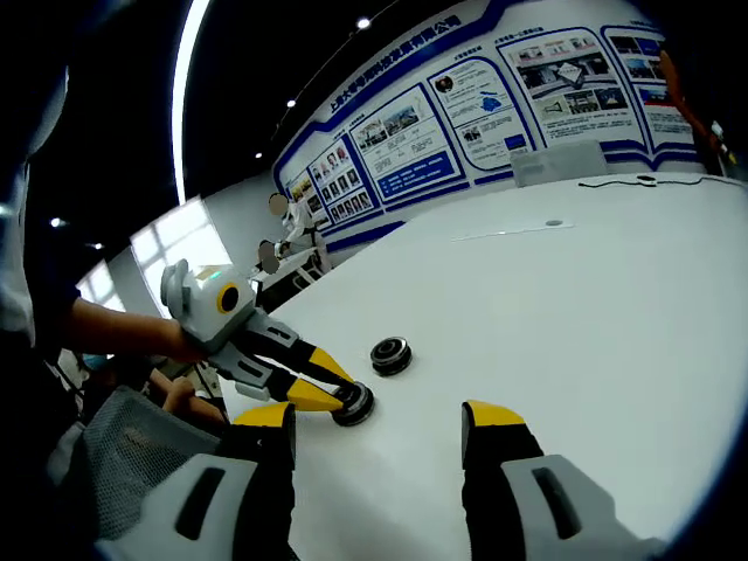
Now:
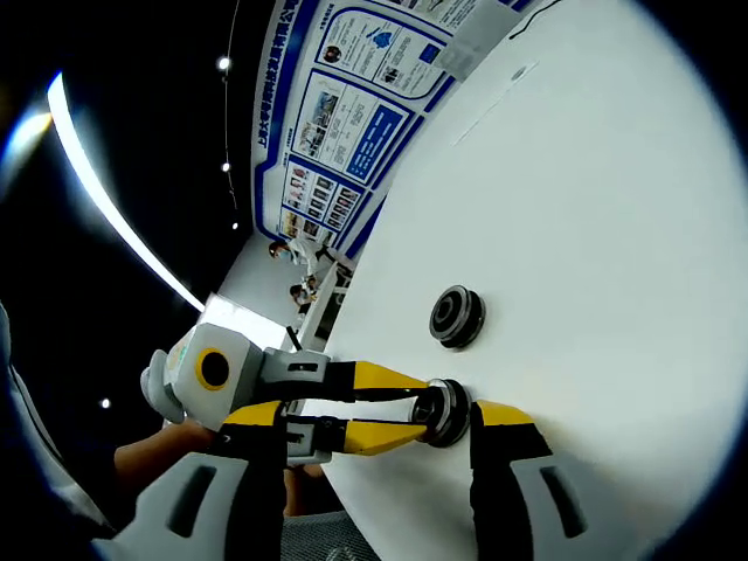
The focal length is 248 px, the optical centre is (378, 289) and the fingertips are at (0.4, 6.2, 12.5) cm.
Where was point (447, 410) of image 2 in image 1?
[359, 401]
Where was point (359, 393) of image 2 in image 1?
[309, 365]
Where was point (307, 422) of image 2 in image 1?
[272, 365]
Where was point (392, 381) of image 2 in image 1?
[333, 368]
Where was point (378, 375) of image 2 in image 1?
[326, 361]
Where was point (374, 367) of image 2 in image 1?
[326, 355]
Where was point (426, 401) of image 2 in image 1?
[347, 390]
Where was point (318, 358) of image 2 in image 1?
[291, 332]
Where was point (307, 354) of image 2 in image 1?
[284, 326]
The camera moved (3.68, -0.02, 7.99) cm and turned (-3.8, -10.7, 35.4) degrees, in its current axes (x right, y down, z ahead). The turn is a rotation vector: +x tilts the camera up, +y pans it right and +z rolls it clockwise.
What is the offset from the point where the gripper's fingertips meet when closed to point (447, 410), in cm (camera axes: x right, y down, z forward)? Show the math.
In image 1: (359, 401)
Lens distortion: large, but it has little effect on this depth
Without the rotation = (359, 401) rotated by (3.8, 10.7, -35.4) degrees = (466, 362)
Parallax in y = 362 - 410 = -48 px
Pixels from centre = 362 - 289 = 73 px
Depth = (focal length · move down - pixels from centre · move ahead) / parallax = (248 · (-0.02) - 73 · 7.99) / (-48) = (-4.96 - 583.27) / (-48) = -588.23 / (-48) = 12.3 cm
Right of the camera ≈ 3.8 cm
Down from the camera ≈ 6.8 cm
Offset = (right, down, depth) - fingertips = (3.8, 6.8, 12.3) - (0.4, 6.2, 12.5) = (3.4, 0.6, -0.2) cm
Would the fingertips close on that exact spot? maybe
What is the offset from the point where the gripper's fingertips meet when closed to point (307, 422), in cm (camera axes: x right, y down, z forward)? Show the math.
In image 1: (272, 365)
Lens distortion: large, but it has little effect on this depth
Without the rotation = (272, 365) rotated by (3.8, 10.7, -35.4) degrees = (376, 376)
Parallax in x = 376 - 307 = 69 px
Pixels from centre = 376 - 378 = -2 px
Depth = (focal length · move right - pixels from centre · move ahead) / parallax = (248 · 3.68 - (-2) · 7.99) / 69 = (912.64 - (-15.98)) / 69 = 928.62 / 69 = 13.5 cm
Right of the camera ≈ -4.4 cm
Down from the camera ≈ 8.4 cm
Offset = (right, down, depth) - fingertips = (-4.4, 8.4, 13.5) - (0.4, 6.2, 12.5) = (-4.8, 2.2, 1.0) cm
Would the fingertips close on that exact spot? no
